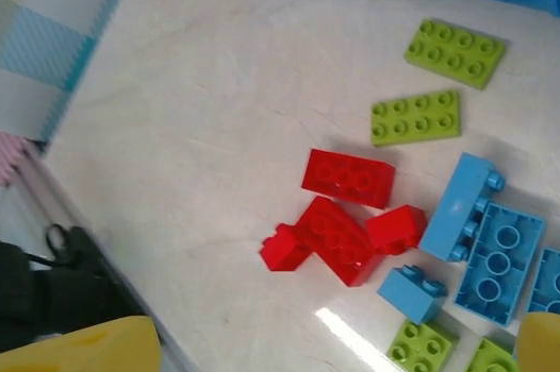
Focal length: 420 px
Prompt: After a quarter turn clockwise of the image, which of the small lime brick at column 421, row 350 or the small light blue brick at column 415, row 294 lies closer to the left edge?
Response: the small lime brick

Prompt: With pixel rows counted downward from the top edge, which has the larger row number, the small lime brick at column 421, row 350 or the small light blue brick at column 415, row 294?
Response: the small lime brick

